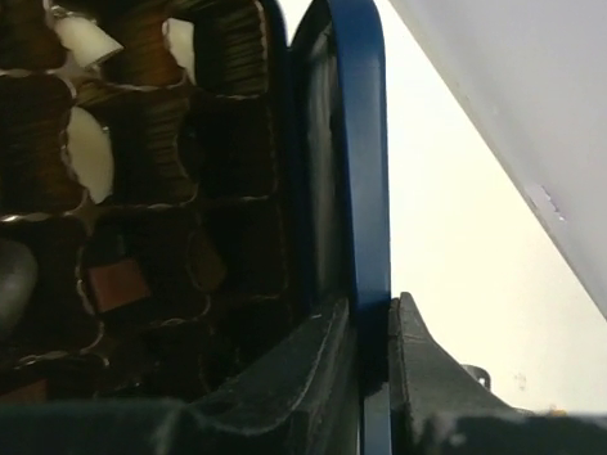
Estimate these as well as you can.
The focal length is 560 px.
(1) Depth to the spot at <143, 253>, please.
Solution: The depth is 19.4 centimetres.
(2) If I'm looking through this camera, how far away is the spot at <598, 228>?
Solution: The spot at <598, 228> sits about 73.6 centimetres away.
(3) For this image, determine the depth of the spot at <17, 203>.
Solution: It's about 16.8 centimetres away.
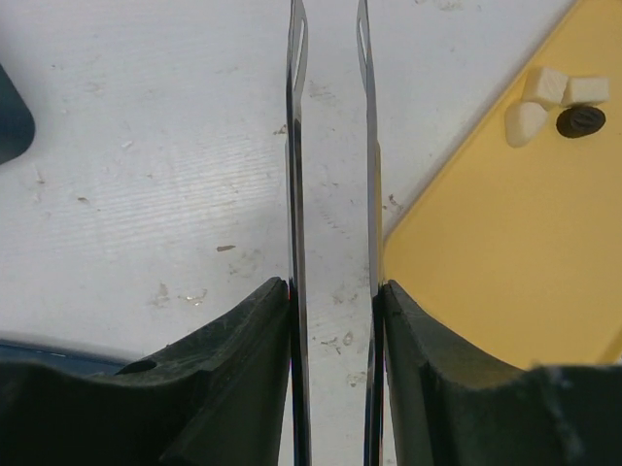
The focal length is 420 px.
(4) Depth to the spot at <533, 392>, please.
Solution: The depth is 3.1 centimetres.
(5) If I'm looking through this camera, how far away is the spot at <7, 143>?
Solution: The spot at <7, 143> sits about 26.2 centimetres away.
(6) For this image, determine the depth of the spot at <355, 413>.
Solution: It's about 31.8 centimetres away.
